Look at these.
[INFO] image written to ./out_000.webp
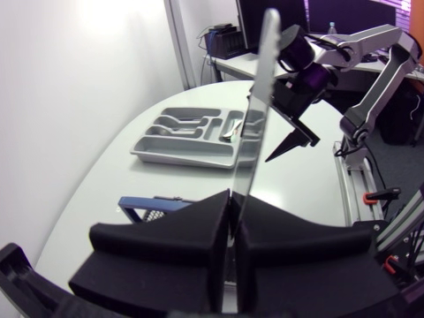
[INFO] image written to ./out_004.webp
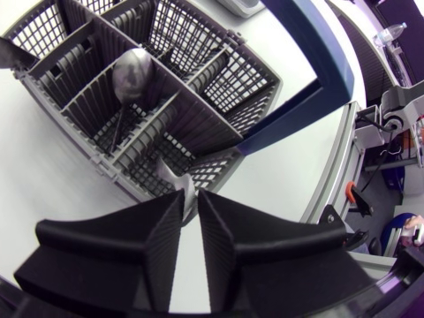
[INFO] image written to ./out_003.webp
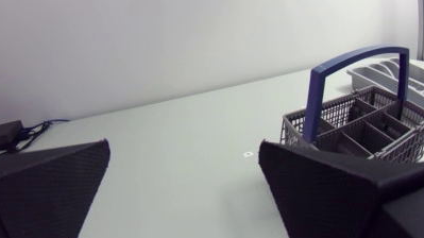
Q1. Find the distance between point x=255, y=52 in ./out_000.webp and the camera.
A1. ~53.5 in

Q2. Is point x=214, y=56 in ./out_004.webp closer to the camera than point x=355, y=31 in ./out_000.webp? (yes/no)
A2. yes

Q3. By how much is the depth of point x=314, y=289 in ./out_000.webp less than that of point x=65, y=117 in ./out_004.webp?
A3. 2.7 in

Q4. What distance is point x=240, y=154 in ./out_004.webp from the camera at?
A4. ~5.3 in

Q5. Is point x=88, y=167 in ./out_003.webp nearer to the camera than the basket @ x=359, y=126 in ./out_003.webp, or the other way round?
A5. point x=88, y=167 in ./out_003.webp

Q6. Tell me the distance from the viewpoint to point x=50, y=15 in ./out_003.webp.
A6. ~22.9 in

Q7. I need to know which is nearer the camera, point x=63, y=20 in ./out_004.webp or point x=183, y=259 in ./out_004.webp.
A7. point x=63, y=20 in ./out_004.webp

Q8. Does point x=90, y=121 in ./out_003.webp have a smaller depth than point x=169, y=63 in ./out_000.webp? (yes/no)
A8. yes

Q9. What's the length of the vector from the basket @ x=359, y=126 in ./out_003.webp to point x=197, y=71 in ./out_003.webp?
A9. ~22.4 in

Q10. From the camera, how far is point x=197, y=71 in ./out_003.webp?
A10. ~30.9 in

